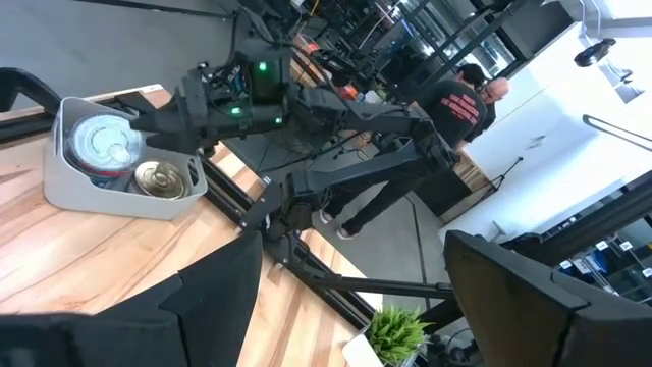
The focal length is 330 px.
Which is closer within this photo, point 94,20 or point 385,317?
point 385,317

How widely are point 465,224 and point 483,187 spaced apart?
76.0cm

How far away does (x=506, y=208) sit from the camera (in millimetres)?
4480

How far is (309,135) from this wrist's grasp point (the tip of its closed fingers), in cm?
41.4

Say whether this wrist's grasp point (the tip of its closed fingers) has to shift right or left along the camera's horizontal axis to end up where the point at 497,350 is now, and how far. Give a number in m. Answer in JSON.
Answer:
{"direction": "right", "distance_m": 0.032}

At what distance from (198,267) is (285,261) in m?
0.586

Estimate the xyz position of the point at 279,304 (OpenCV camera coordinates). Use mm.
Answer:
(-87, 212, 595)

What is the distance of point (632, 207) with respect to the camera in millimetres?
511

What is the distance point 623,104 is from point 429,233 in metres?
2.760

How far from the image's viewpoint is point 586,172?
4.095 metres

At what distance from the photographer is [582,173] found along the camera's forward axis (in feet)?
13.487

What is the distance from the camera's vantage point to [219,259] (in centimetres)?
8.1

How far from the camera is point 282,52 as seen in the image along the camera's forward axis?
0.446 metres

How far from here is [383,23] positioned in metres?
3.805

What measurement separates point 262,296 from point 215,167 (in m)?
0.284

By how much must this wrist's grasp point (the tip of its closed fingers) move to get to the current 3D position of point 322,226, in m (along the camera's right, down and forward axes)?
(-0.056, 0.305, 2.584)

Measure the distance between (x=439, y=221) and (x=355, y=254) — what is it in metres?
3.008

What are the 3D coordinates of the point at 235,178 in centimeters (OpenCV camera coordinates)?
(-20.7, -1.8, 74.0)

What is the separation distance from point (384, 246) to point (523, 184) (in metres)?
2.445

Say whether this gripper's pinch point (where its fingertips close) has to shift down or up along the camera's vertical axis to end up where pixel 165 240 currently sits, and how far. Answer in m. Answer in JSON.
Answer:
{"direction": "down", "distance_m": 0.063}

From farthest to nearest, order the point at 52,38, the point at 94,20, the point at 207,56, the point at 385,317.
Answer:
the point at 207,56
the point at 94,20
the point at 52,38
the point at 385,317

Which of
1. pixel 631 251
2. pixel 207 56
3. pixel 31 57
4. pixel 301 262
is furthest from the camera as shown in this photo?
pixel 631 251

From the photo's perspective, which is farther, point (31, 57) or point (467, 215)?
point (467, 215)

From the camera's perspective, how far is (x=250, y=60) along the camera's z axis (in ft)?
1.399

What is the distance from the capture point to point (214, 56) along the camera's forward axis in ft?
10.801

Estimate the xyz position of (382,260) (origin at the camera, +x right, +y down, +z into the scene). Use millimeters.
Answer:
(508, 685, 3081)

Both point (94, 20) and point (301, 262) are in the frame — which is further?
point (94, 20)
